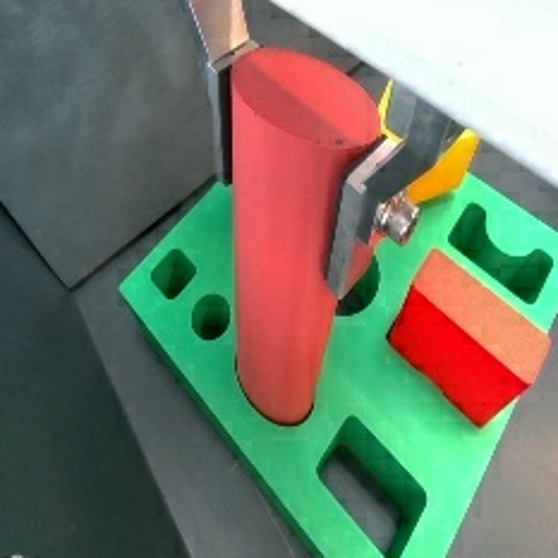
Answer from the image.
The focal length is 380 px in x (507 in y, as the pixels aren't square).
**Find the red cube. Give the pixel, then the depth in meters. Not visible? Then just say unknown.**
(x=470, y=336), 0.18 metres

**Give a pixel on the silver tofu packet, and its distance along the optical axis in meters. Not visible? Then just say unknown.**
unknown

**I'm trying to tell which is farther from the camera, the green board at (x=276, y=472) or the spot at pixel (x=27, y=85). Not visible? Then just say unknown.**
The spot at pixel (x=27, y=85).

